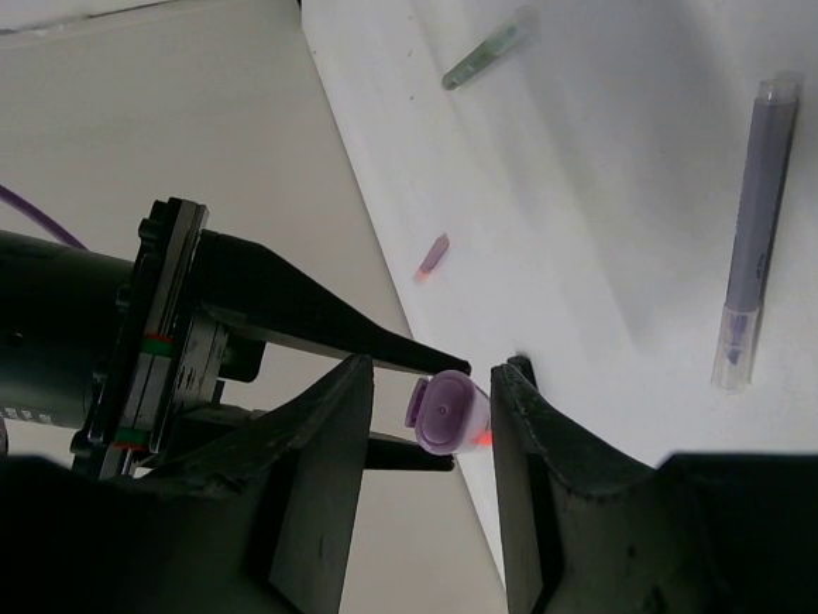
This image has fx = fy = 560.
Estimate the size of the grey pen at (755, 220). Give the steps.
True size ≈ 11.7 cm
Edges: (726, 389), (780, 79)
Size in the image = √((780 - 726)² + (389 - 79)²) = 315 px
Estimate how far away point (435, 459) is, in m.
0.16
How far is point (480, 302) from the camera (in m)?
0.47
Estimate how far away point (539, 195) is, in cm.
32.7
